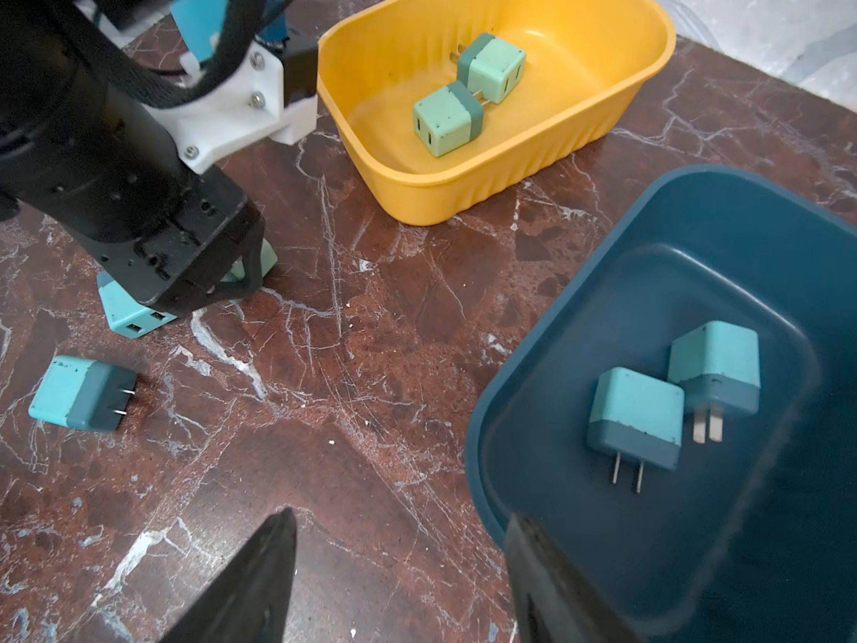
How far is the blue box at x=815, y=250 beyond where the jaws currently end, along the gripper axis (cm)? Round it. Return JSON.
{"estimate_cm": 14}
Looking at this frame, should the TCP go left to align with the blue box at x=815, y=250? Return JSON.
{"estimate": false}
